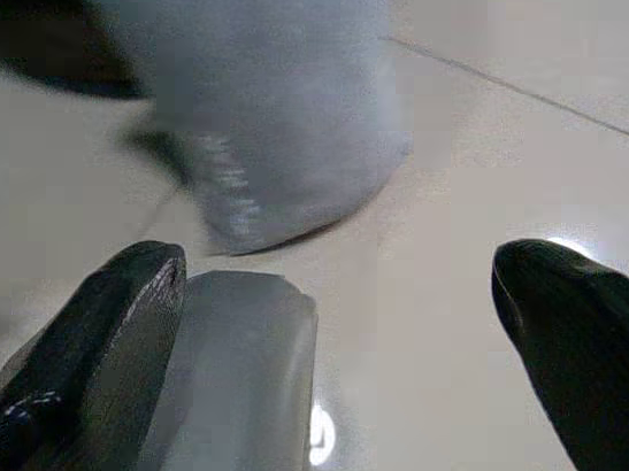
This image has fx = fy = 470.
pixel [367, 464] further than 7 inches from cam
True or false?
true
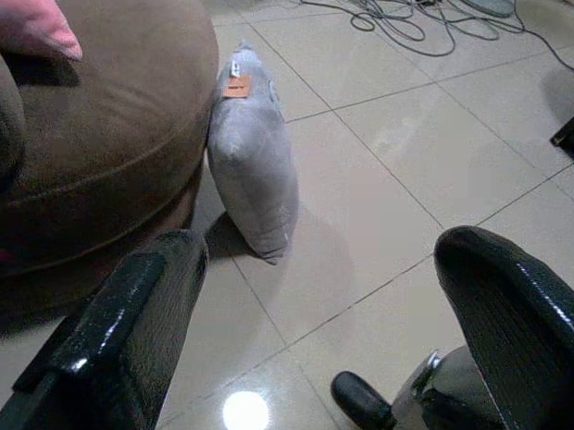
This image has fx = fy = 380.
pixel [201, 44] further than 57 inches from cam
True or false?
false
